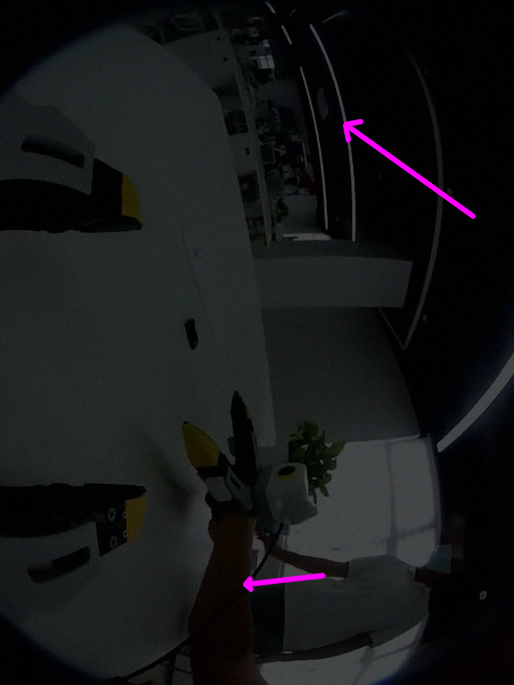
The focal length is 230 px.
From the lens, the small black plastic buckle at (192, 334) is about 13 inches away.
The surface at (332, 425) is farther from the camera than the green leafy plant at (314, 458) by 59 inches.
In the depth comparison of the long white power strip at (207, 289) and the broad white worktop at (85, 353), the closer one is the broad white worktop.
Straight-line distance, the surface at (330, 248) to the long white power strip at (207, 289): 102 inches.
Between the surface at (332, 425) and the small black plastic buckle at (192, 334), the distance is 94 inches.
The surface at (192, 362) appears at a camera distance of 13 inches.
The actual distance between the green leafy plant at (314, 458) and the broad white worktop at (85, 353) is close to 35 inches.
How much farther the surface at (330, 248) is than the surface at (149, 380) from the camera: 87 inches.
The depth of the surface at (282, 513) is 9 inches.
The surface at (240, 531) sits 9 inches from the camera.
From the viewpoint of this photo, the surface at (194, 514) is 11 inches away.
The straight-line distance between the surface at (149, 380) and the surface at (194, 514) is 9 inches.
